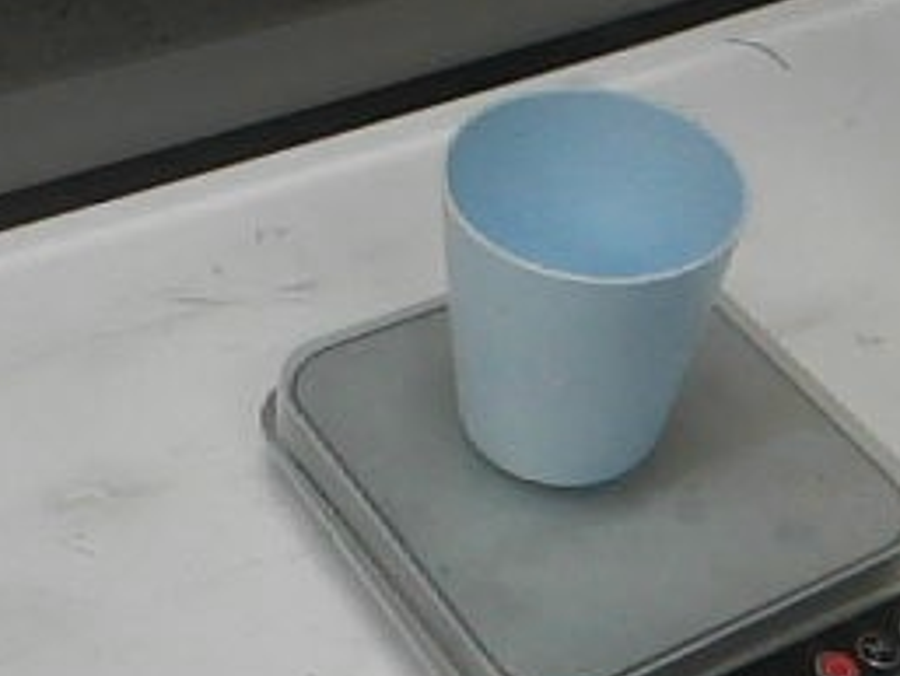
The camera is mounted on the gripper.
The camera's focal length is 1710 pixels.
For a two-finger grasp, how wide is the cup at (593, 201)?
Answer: roughly 0.064 m
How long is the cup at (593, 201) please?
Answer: roughly 0.099 m
